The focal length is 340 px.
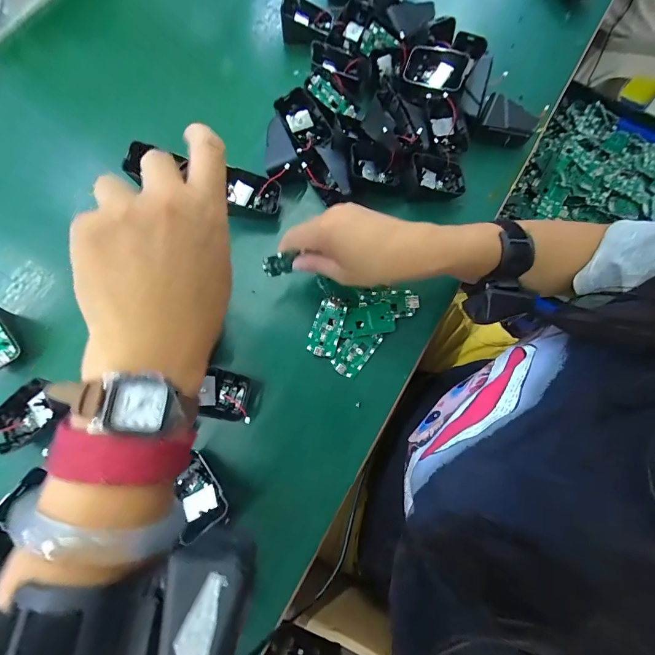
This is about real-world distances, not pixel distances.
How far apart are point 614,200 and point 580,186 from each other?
6.4cm

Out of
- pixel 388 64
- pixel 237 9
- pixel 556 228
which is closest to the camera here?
pixel 556 228

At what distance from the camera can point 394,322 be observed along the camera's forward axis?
0.361m

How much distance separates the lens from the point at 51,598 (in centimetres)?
12.2

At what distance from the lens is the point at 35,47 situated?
548 mm

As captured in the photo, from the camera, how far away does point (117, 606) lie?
0.132 metres

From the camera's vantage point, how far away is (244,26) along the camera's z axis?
787mm

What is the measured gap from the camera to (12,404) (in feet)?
1.017

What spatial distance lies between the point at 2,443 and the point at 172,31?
0.918m

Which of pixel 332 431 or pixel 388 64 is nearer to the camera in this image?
pixel 332 431

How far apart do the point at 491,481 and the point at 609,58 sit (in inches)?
48.61

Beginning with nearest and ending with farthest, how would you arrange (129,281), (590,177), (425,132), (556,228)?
(129,281), (556,228), (425,132), (590,177)

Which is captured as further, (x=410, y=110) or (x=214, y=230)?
(x=410, y=110)

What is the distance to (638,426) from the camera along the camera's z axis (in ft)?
0.536

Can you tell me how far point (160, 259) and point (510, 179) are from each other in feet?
1.606

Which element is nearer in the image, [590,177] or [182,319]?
[182,319]

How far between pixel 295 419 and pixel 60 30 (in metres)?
0.805

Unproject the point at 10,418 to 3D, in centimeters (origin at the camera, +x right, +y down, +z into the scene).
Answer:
(-29.0, 8.3, 31.3)

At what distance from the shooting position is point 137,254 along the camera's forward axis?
0.158m

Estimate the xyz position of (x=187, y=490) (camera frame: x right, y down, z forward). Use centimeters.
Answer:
(-12.6, 14.6, 30.6)

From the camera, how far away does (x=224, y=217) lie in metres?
0.177

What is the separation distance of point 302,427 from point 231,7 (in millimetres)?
935

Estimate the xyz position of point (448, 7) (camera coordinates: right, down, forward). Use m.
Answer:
(0.221, -0.586, 0.626)
